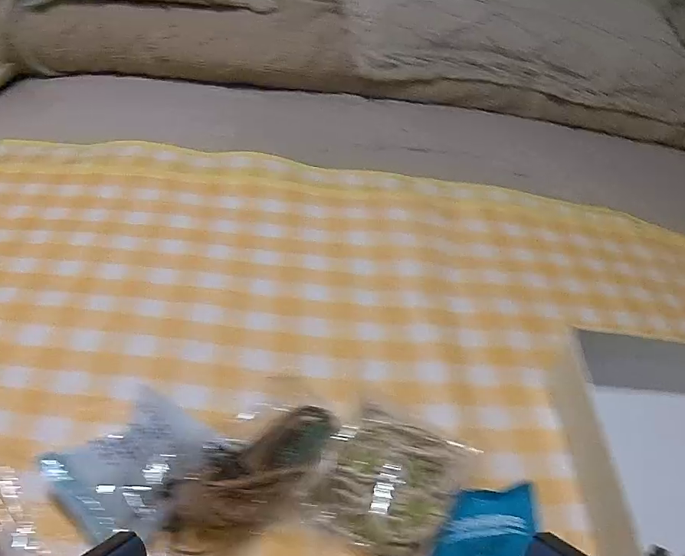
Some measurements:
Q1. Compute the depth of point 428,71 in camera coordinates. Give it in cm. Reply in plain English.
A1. Point 428,71 is at a depth of 80.4cm.

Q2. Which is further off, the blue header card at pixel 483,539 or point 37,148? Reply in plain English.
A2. Ranking the blue header card at pixel 483,539 and point 37,148 by depth, the farther comes out as point 37,148.

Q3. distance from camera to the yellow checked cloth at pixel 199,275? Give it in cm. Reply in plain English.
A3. From the viewpoint of this photo, the yellow checked cloth at pixel 199,275 is 42.2cm away.

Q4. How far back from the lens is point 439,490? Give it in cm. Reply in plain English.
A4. From the lens, point 439,490 is about 27.1cm away.

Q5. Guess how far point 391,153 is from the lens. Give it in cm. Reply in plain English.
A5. The range from the camera to point 391,153 is 65.4cm.

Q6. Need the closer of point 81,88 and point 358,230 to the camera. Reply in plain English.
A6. Comparing point 81,88 and point 358,230, the smaller distance from the camera belongs to point 358,230.

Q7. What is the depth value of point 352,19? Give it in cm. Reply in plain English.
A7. From the viewpoint of this photo, point 352,19 is 80.9cm away.

